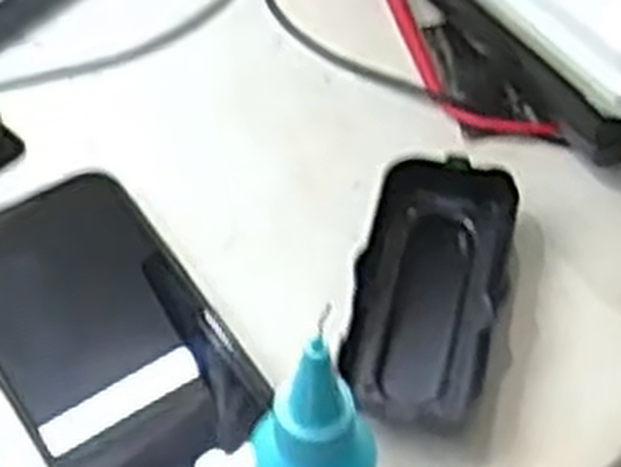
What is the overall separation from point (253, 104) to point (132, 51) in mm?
60

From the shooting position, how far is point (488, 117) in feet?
1.713

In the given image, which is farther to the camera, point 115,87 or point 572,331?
point 115,87

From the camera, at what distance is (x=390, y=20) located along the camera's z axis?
0.553 metres

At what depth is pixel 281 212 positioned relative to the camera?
0.489 m

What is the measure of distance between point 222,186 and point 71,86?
3.35 inches

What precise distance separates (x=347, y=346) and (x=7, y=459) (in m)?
0.118

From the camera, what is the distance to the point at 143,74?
1.772 feet

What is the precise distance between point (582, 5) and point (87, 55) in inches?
8.34

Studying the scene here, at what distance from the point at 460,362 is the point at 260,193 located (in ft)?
0.359

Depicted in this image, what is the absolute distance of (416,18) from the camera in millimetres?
559

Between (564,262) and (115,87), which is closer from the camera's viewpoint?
(564,262)

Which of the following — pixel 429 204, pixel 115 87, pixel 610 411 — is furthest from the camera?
pixel 115 87

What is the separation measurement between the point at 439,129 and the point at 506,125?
28mm

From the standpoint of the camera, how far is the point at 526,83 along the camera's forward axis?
0.522 meters

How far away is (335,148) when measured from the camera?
51.3cm

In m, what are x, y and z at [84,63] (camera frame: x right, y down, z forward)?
(-0.094, -0.071, 0.541)

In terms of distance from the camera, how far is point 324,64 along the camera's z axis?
1.778 ft

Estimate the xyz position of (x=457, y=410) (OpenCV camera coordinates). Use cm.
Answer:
(5.0, 6.0, 43.0)

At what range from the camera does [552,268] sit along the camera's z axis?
476 millimetres

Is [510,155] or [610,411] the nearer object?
[610,411]

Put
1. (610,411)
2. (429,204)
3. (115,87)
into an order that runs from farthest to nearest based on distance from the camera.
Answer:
1. (115,87)
2. (429,204)
3. (610,411)

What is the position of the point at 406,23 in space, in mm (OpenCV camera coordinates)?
(42, -91, 553)
